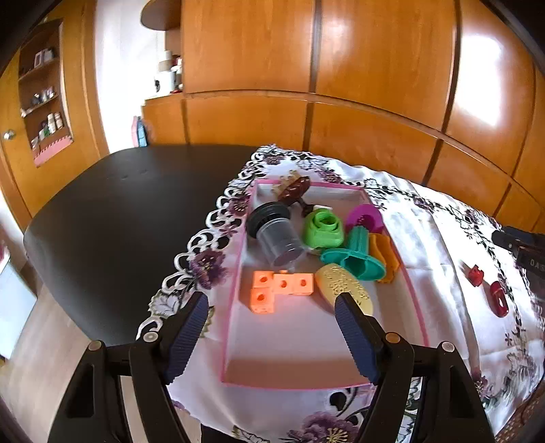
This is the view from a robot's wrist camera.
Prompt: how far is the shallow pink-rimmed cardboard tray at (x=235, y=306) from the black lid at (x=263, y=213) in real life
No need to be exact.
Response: about 4in

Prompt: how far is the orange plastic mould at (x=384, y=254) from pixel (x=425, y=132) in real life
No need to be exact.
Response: about 18in

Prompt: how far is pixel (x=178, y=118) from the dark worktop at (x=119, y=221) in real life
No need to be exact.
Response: about 17in

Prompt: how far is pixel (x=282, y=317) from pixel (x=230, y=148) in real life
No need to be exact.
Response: about 19in

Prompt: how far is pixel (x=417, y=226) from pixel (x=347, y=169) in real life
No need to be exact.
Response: about 9in

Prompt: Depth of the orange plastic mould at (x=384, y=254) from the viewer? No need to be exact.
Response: about 9in

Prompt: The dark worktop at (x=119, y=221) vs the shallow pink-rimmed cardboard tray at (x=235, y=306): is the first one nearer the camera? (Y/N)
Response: N

